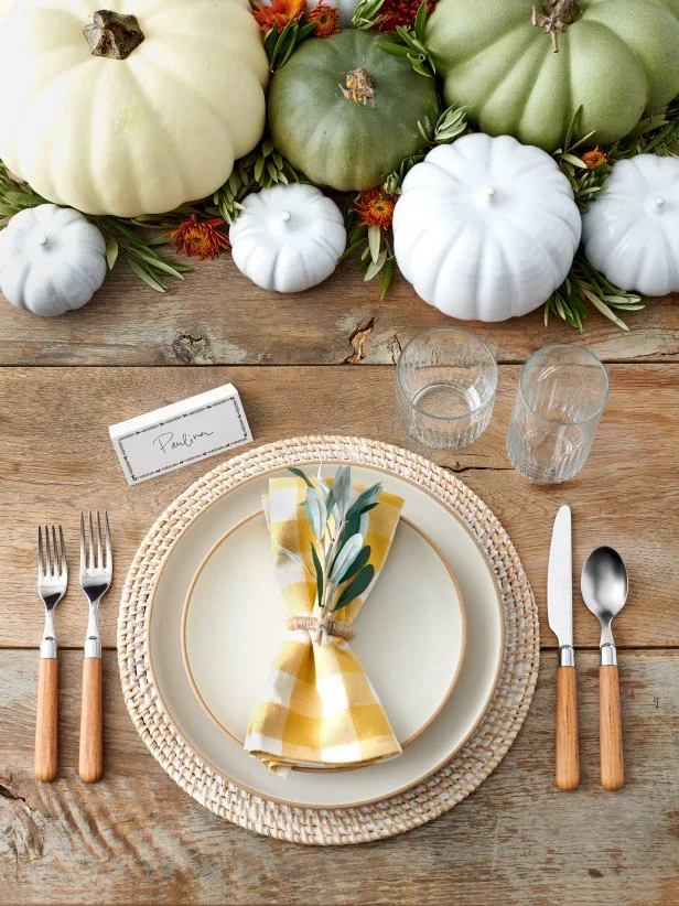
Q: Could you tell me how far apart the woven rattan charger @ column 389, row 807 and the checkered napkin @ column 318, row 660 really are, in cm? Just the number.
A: 13.9
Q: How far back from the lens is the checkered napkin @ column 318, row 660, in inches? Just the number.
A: 43.5
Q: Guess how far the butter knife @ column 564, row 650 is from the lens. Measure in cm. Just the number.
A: 117.0
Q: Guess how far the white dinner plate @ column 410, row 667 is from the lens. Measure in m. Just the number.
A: 1.138
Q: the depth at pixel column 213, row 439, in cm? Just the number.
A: 125.6
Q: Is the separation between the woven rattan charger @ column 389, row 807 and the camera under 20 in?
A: No
